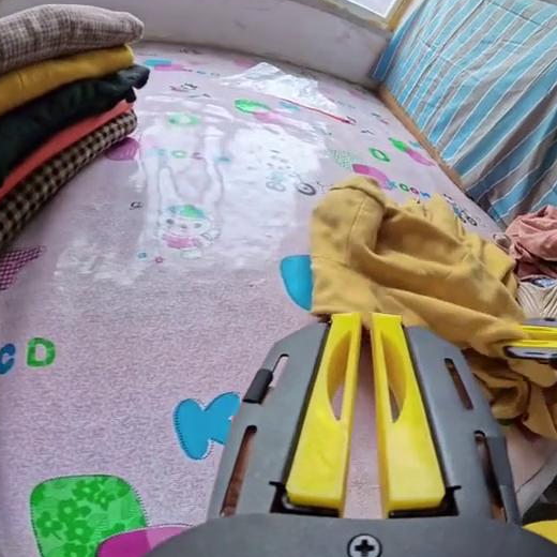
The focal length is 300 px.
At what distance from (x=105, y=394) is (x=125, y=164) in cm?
44.9

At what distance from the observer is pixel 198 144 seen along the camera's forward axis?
670mm

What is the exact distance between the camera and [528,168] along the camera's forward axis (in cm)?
80.8

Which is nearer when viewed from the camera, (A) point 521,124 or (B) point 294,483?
(B) point 294,483

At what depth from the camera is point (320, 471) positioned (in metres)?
0.06

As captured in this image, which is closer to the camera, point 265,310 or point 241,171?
point 265,310

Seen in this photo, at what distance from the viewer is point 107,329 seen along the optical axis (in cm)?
33.7

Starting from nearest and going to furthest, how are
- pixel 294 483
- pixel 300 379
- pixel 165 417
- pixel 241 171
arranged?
pixel 294 483 → pixel 300 379 → pixel 165 417 → pixel 241 171

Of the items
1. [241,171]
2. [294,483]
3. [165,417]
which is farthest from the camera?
[241,171]

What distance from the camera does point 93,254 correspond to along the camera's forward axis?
401 mm

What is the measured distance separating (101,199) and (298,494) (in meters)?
0.55

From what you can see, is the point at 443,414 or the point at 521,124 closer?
the point at 443,414

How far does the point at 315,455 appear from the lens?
2.56 inches

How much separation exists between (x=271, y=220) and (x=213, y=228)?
0.11 m

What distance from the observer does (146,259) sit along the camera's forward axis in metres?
0.42

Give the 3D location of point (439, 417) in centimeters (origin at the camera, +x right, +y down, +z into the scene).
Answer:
(4.2, 3.7, 6.6)

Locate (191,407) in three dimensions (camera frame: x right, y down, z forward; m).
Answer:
(-0.099, 0.133, 0.304)

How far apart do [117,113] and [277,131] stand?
0.45 metres

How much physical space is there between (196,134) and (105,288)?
1.593 ft

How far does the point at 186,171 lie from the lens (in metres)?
0.58

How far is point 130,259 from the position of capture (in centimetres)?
41.1

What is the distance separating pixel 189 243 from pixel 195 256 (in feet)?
0.09

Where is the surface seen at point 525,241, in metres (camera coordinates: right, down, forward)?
(0.686, -0.132, 0.663)
